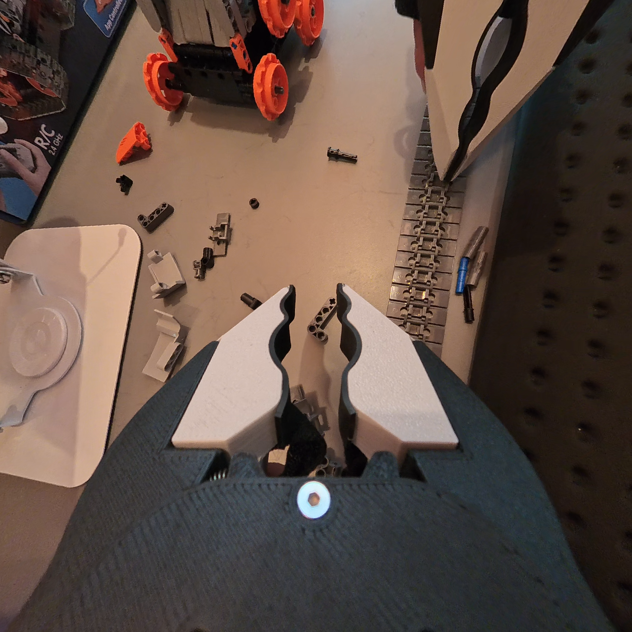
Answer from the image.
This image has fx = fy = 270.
[request] What's the distance to the spot at (x=539, y=163) from the camera position? Round it.
[reply] around 6 inches
[request] Quick one: depth of the spot at (x=162, y=128)? Round it.
[reply] around 10 inches
[request] If you measured straight from the spot at (x=503, y=45) to the spot at (x=298, y=92) with a ruler, what would you get? Round it.
[reply] around 6 inches
[request] Find the depth of the spot at (x=298, y=92). Round it.
[reply] around 9 inches
[request] Compute the norm of the vector from the spot at (x=162, y=128) to the spot at (x=97, y=490). Round it.
[reply] around 13 inches
[request] Compare the spot at (x=97, y=490) with the spot at (x=503, y=45): which one is closer to the camera?
[reply] the spot at (x=97, y=490)
[request] How far is the spot at (x=232, y=136) from the spot at (x=539, y=163)? Round it.
[reply] around 9 inches
[request] In this picture, how far from the camera is the spot at (x=485, y=314)? Round it.
[reply] around 6 inches
